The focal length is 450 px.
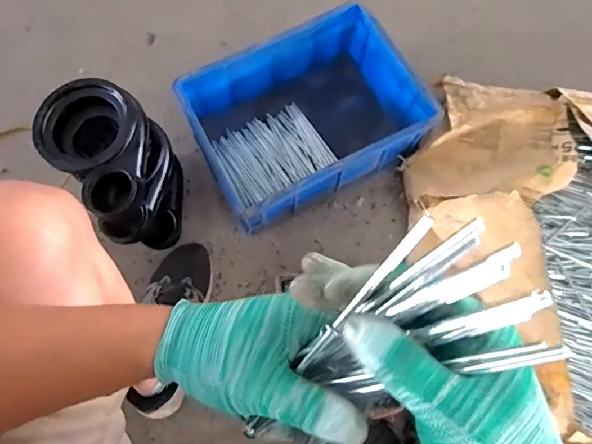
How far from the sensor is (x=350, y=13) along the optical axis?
0.850 m

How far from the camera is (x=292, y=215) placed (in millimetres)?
850

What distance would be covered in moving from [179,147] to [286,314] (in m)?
0.701

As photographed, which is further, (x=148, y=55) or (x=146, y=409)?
(x=148, y=55)

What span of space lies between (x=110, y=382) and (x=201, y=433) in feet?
1.730

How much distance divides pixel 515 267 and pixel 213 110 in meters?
0.601

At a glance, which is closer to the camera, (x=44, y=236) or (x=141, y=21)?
(x=44, y=236)

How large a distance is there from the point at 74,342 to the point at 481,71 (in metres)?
1.004

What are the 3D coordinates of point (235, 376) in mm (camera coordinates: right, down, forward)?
(-35, 90, 265)

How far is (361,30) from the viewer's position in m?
0.864

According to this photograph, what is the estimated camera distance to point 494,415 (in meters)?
0.212

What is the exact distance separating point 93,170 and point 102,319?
362 millimetres

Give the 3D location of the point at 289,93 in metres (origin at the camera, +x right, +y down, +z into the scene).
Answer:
(-0.014, -0.262, 0.908)

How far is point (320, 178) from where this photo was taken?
2.512ft

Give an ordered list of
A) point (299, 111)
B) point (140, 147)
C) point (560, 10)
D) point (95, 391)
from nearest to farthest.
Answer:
point (95, 391) → point (140, 147) → point (299, 111) → point (560, 10)

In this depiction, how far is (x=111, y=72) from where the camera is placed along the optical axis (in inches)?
38.70

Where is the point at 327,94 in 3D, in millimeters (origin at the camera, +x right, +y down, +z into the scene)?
(63, -260, 914)

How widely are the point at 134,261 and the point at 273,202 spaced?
1.023ft

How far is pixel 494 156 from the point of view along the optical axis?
0.822 metres

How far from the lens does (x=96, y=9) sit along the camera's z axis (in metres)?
1.001

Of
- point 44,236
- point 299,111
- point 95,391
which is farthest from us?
point 299,111

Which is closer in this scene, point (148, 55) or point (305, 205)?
point (305, 205)

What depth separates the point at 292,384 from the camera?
0.260 m
